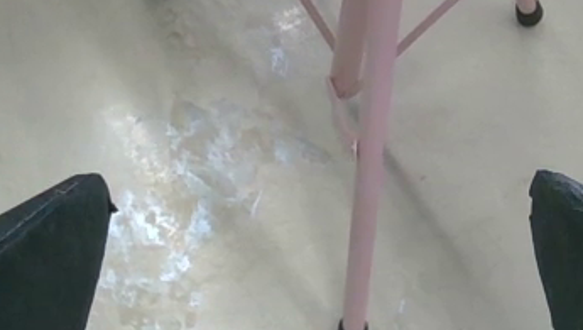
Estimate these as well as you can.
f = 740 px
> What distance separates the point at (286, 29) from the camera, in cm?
54.3
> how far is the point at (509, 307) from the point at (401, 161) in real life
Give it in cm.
11.7
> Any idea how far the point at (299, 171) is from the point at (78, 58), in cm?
18.0
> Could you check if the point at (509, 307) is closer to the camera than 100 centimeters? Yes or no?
yes
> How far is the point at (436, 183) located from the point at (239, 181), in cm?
13.4
